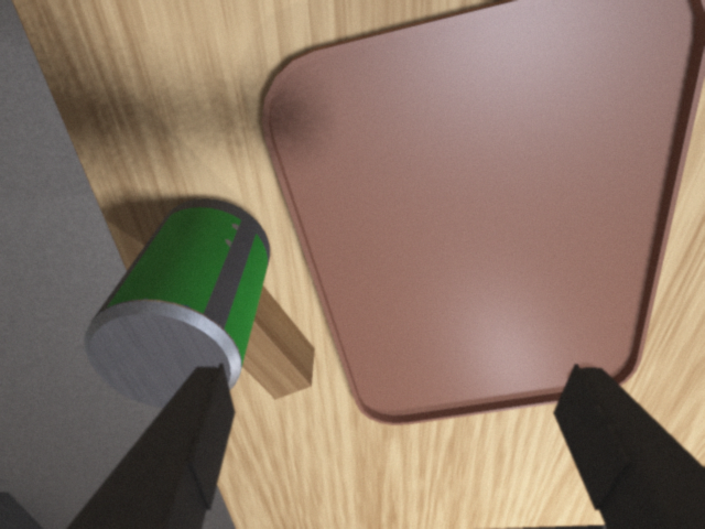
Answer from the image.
* **the can at column 182, row 302–the block at column 278, row 351 distance:** 11.8cm.
* **range point column 554, row 280 to the tray at column 489, row 195:** 9.1cm.
* **the can at column 182, row 302-the tray at column 489, row 195 closer to camera:** The can.
* **spatial distance point column 484, row 315 to point column 126, row 123:** 27.5cm.
